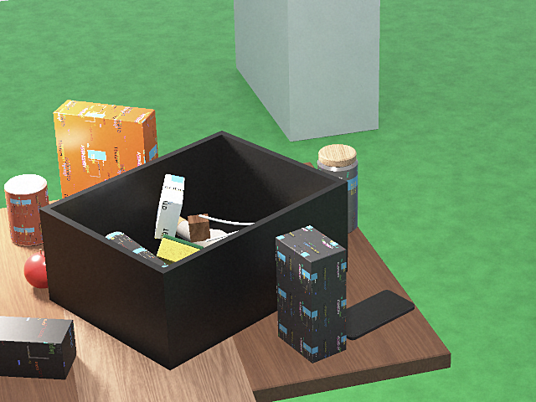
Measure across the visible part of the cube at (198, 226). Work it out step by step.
Real span ~ 4.2 cm
Opposite edges: (197, 215), (200, 240)
Span in pixels = sqrt((200 - 197)**2 + (240 - 215)**2) = 25 px
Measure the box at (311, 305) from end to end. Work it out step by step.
Real span ~ 20.5 cm
Opposite edges: (311, 226), (311, 362)
Span in pixels = 362 - 226 = 136 px
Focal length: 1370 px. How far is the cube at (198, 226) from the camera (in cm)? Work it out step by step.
Depth = focal length * real span / span in pixels = 1370 * 4.2 / 25 = 230.2 cm
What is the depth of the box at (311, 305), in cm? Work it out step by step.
Depth = focal length * real span / span in pixels = 1370 * 20.5 / 136 = 206.5 cm
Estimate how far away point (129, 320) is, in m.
2.108
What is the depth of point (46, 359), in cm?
204.6
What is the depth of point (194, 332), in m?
2.088
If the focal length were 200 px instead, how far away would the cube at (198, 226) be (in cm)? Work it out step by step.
Depth = focal length * real span / span in pixels = 200 * 4.2 / 25 = 33.6 cm
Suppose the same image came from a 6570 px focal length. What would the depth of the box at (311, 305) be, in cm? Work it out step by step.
Depth = focal length * real span / span in pixels = 6570 * 20.5 / 136 = 990.3 cm
